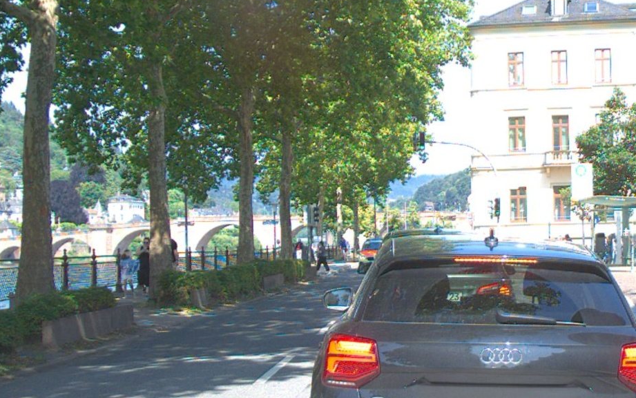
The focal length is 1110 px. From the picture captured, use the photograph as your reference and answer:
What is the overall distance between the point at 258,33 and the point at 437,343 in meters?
33.7

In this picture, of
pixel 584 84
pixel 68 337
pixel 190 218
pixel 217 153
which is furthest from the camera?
pixel 584 84

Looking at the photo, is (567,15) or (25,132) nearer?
(25,132)

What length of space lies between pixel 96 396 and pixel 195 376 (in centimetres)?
152

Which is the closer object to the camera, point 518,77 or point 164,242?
point 164,242

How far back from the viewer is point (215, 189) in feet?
161

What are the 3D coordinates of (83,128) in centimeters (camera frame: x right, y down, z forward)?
(-777, -224, 3887)

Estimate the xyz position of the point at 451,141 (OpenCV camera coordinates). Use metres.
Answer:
(6.55, -2.72, 54.69)

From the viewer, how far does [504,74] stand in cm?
6857

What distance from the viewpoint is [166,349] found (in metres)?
16.9

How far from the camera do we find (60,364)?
16081 millimetres

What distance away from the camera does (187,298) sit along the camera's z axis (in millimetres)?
27058

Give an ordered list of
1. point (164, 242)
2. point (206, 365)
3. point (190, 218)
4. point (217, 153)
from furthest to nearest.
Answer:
point (217, 153) > point (190, 218) > point (164, 242) > point (206, 365)

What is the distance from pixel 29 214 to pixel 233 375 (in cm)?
802

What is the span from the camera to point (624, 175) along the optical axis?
42.9 m

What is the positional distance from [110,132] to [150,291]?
356 inches

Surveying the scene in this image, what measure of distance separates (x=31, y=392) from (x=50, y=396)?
54 centimetres

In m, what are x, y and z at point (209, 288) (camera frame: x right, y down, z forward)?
(-2.70, 2.16, 28.62)

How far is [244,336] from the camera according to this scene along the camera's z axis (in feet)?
60.3

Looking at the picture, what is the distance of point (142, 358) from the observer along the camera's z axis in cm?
1596

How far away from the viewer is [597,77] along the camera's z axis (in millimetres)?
67385

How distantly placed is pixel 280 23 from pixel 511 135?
115 feet

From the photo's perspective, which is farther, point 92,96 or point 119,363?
point 92,96
